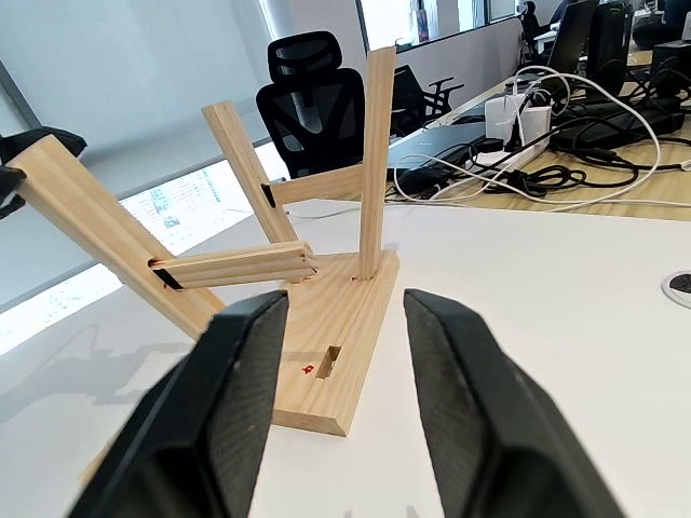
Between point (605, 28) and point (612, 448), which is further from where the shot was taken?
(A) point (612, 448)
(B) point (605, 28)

(B)

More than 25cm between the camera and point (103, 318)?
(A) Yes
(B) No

(A)

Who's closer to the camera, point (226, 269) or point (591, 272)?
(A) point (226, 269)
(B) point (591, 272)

(A)

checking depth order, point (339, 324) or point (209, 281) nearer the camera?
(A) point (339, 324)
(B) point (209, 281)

(B)

